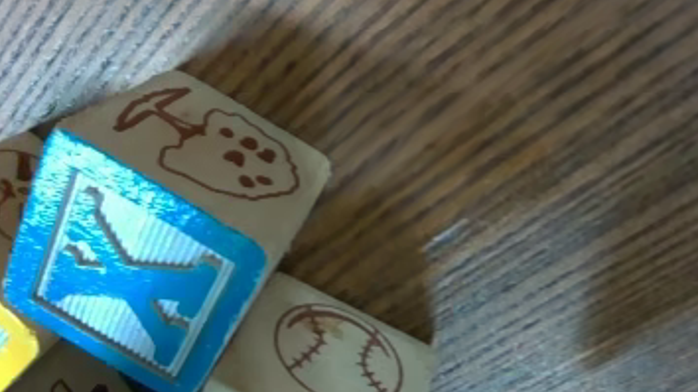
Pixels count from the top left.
The distance from the camera to the blue block is 7.9 centimeters.
The blue block measures 2.9 centimeters across.
